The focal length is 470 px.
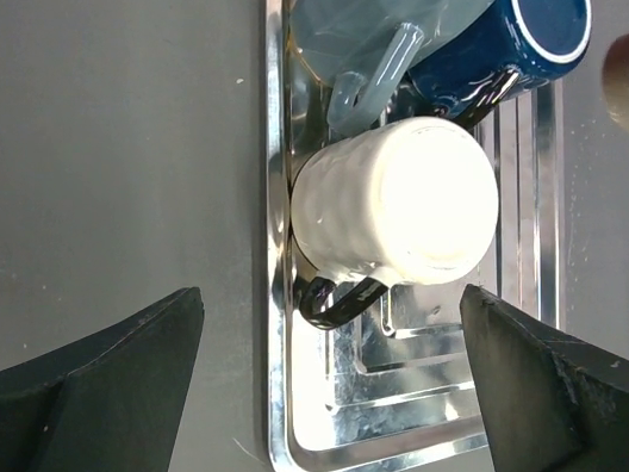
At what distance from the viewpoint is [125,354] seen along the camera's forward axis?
0.098m

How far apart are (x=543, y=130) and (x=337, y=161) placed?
22.8 cm

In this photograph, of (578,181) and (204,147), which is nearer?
(204,147)

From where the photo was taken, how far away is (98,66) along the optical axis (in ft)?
0.782

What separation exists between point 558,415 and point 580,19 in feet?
0.907

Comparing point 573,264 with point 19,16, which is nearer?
point 19,16

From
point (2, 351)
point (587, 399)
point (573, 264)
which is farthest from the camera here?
point (573, 264)

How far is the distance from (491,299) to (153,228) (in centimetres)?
18.3

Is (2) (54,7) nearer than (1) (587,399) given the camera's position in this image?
No

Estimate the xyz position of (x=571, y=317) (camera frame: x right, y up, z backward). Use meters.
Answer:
(0.224, -0.071, -0.397)

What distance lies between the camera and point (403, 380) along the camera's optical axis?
31.7 cm

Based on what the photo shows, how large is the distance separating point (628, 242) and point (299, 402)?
360mm

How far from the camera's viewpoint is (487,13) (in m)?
0.254

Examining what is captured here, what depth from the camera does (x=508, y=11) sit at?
0.248 metres

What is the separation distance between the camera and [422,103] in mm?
323

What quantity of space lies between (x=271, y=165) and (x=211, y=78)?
0.192 ft

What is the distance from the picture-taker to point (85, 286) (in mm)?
234

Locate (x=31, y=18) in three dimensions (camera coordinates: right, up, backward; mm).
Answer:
(-136, 105, -226)

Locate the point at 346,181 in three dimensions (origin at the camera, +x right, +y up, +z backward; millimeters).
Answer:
(15, 26, -226)

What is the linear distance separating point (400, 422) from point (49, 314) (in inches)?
8.92

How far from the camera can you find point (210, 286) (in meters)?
0.261

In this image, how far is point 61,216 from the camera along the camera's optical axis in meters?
0.230

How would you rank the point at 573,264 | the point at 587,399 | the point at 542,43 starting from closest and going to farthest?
the point at 587,399, the point at 542,43, the point at 573,264
